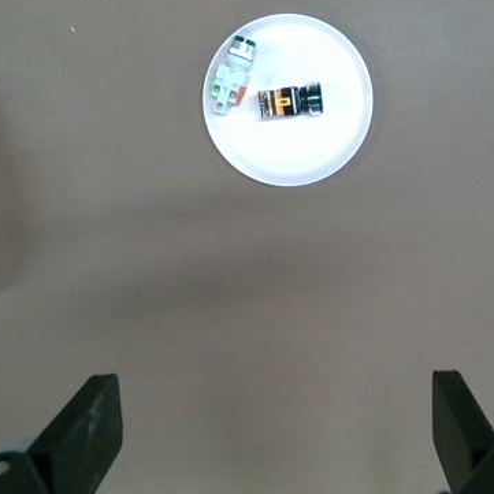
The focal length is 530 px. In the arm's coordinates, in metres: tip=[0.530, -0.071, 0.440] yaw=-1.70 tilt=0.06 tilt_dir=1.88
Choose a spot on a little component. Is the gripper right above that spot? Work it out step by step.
Little component: at (233, 78)
Spot straight below the gripper: (318, 187)
Offset right in the image ≈ -0.087 m
Offset up in the image ≈ 0.120 m
Image right, in the arm's axes = (cos(yaw), sin(yaw)) = (cos(-1.70), sin(-1.70)) = (-0.129, -0.992)
Image up, in the arm's axes = (-sin(yaw), cos(yaw)) = (0.992, -0.129)
Move = offset right × image right + offset up × image up = -0.087 × (-0.129, -0.992) + 0.120 × (0.992, -0.129) = (0.130, 0.071) m
Goal = tip + move = (0.530, -0.071) + (0.130, 0.071) = (0.660, 0.000) m
Length of the move = √(0.130² + 0.071²) = 0.148 m
Lined up (within 0.02 m)? 0.148 ≥ 0.02, so no
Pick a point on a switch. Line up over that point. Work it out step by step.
Switch: at (289, 103)
Spot straight below the gripper: (318, 187)
Offset right in the image ≈ -0.028 m
Offset up in the image ≈ 0.093 m
Image right, in the arm's axes = (cos(yaw), sin(yaw)) = (cos(-1.70), sin(-1.70)) = (-0.129, -0.992)
Image up, in the arm's axes = (-sin(yaw), cos(yaw)) = (0.992, -0.129)
Move = offset right × image right + offset up × image up = -0.028 × (-0.129, -0.992) + 0.093 × (0.992, -0.129) = (0.096, 0.016) m
Goal = tip + move = (0.530, -0.071) + (0.096, 0.016) = (0.626, -0.055) m
Length of the move = √(0.096² + 0.016²) = 0.097 m
Lined up to begin with (within 0.02 m)? 0.097 ≥ 0.02, so no
